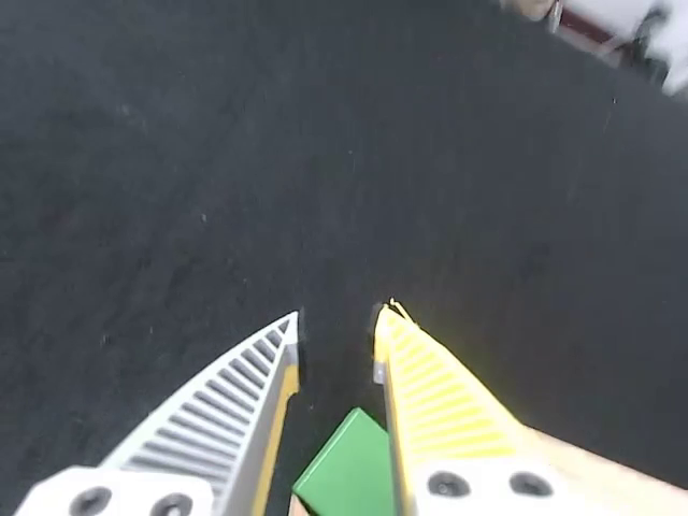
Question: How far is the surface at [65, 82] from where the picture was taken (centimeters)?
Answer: 20.6 cm

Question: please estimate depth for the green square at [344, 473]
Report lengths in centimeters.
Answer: 16.5 cm

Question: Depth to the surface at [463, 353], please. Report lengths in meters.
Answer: 0.206 m

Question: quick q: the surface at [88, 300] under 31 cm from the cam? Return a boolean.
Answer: true

